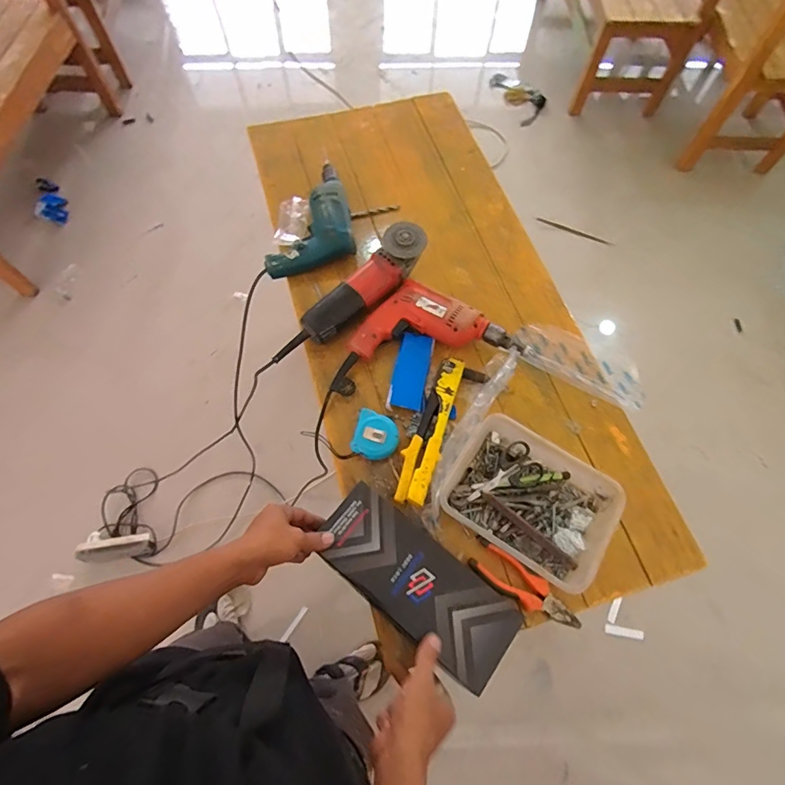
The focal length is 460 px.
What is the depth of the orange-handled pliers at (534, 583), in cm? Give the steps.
Edges: (474, 559), (567, 625)
True span across the view ≈ 15.5 cm
Span in pixels = √((567 − 474)² + (625 − 559)²) = 114 px
Depth = focal length × true span ÷ span in pixels = 460 × 15.5 ÷ 114 = 62.5 cm
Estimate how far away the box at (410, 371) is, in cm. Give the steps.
Edges: (417, 333), (404, 409)
True span across the view ≈ 12.6 cm
Span in pixels = √((417 − 404)² + (409 − 333)²) = 77 px
Depth = focal length × true span ÷ span in pixels = 460 × 12.6 ÷ 77 = 75.3 cm
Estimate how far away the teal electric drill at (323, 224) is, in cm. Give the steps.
Edges: (335, 169), (268, 275)
True span across the view ≈ 23.5 cm
Span in pixels = √((335 − 268)² + (275 − 169)²) = 125 px
Depth = focal length × true span ÷ span in pixels = 460 × 23.5 ÷ 125 = 86.5 cm
